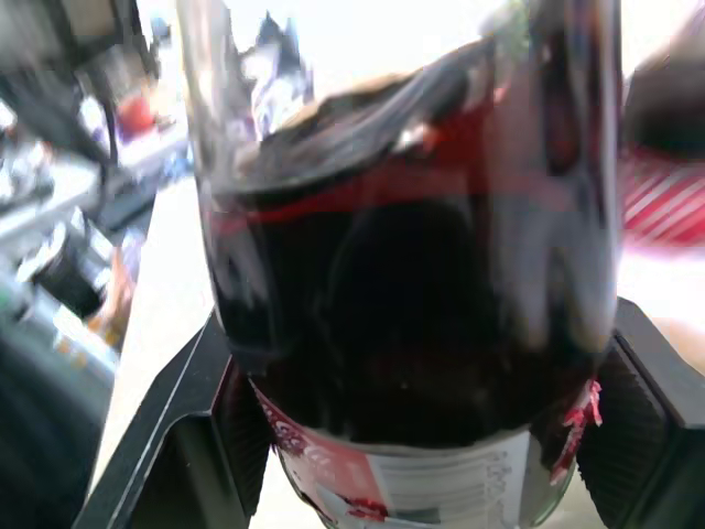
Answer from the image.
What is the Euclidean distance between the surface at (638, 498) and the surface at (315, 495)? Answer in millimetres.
about 46 mm
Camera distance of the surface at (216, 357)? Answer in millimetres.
about 66 mm
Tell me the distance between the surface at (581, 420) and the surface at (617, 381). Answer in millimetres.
about 8 mm
